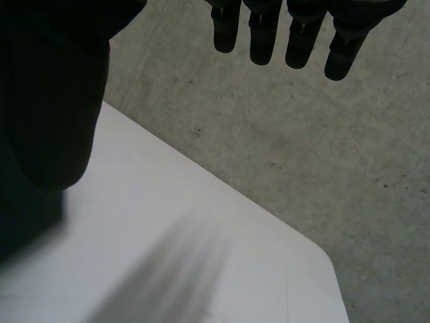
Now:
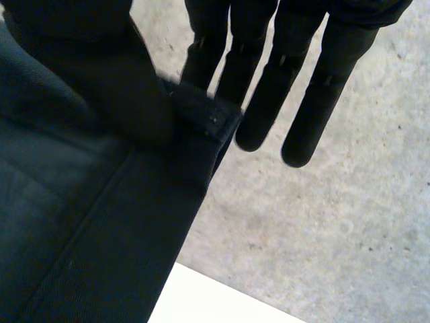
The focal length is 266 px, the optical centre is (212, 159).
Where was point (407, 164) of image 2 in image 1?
out of view
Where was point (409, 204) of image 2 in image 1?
out of view
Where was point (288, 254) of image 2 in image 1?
[304, 177]
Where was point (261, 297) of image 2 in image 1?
[273, 210]
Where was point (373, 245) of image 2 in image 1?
[389, 183]
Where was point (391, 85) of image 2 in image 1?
out of view
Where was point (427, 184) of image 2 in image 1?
out of view
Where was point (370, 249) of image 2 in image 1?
[385, 186]
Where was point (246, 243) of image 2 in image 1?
[267, 162]
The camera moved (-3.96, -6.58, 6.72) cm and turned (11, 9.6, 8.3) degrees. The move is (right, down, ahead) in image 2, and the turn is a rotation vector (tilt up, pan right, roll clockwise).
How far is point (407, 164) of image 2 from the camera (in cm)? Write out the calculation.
In image 1: out of view, so can't triangulate
Estimated depth ≈ 54.4 cm
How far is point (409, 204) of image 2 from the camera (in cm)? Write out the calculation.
In image 1: out of view, so can't triangulate
Estimated depth ≈ 55.2 cm
